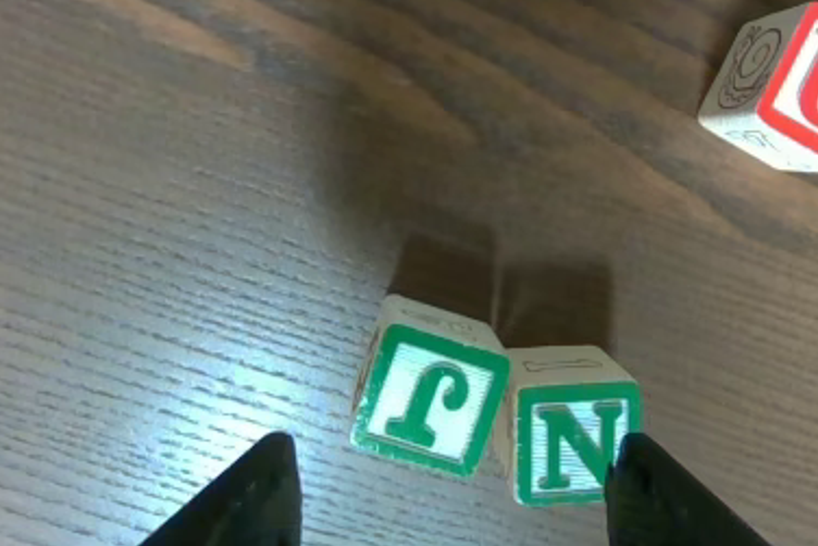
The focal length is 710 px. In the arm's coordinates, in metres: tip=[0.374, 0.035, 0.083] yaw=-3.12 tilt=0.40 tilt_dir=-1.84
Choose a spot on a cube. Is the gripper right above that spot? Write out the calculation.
Cube: at (431, 383)
Where the gripper would land: (409, 357)
Error right in the image ≈ 0.005 m
Error up in the image ≈ -0.006 m
Image right, in the arm's axes = (cos(yaw), sin(yaw)) = (cos(-3.12), sin(-3.12)) = (-1.000, -0.022)
Image up, in the arm's axes = (-sin(yaw), cos(yaw)) = (0.022, -1.000)
Move = error right × image right + error up × image up = 0.005 × (-1.000, -0.022) + (-0.006) × (0.022, -1.000) = (-0.005, 0.006) m
Target = tip + move = (0.374, 0.035) + (-0.005, 0.006) = (0.369, 0.041) m
Distance to move = √((-0.005)² + 0.006²) = 0.008 m
Lined up (within 0.02 m)? 0.008 < 0.02, so yes
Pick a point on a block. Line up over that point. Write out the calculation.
Block: at (803, 94)
Where the gripper would land: (409, 357)
Error right in the image ≈ 0.089 m
Error up in the image ≈ 0.059 m
Image right, in the arm's axes = (cos(yaw), sin(yaw)) = (cos(-3.12), sin(-3.12)) = (-1.000, -0.022)
Image up, in the arm's axes = (-sin(yaw), cos(yaw)) = (0.022, -1.000)
Move = error right × image right + error up × image up = 0.089 × (-1.000, -0.022) + 0.059 × (0.022, -1.000) = (-0.088, -0.061) m
Target = tip + move = (0.374, 0.035) + (-0.088, -0.061) = (0.286, -0.026) m
Distance to move = √((-0.088)² + (-0.061)²) = 0.107 m
Lined up already (within 0.02 m)? 0.107 ≥ 0.02, so no
